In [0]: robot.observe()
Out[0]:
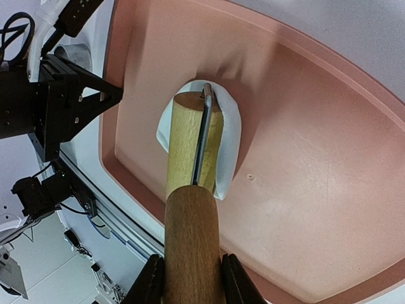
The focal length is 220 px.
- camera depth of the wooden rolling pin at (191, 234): 8.6 centimetres
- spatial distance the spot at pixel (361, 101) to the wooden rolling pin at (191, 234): 12.0 centimetres
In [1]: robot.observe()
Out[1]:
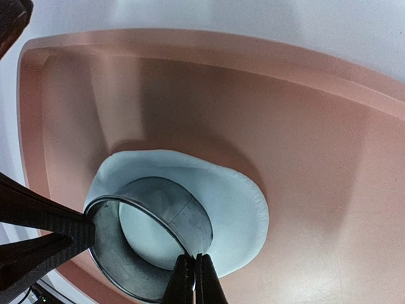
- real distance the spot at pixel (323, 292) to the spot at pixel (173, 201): 11.2 centimetres
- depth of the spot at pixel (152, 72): 10.6 centimetres
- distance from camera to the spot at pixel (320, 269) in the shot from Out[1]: 10.0 centimetres
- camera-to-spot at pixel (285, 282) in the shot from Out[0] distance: 19.4 centimetres
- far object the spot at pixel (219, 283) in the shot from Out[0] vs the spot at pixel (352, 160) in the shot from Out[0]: the spot at pixel (352, 160) in the shot from Out[0]
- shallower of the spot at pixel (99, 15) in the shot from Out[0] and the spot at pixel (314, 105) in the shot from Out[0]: the spot at pixel (314, 105) in the shot from Out[0]
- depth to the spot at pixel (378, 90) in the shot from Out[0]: 9.4 centimetres
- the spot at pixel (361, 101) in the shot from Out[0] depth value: 10.3 centimetres
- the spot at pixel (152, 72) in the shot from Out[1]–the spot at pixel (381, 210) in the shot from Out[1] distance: 13.8 centimetres
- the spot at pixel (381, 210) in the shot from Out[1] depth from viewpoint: 8.1 centimetres
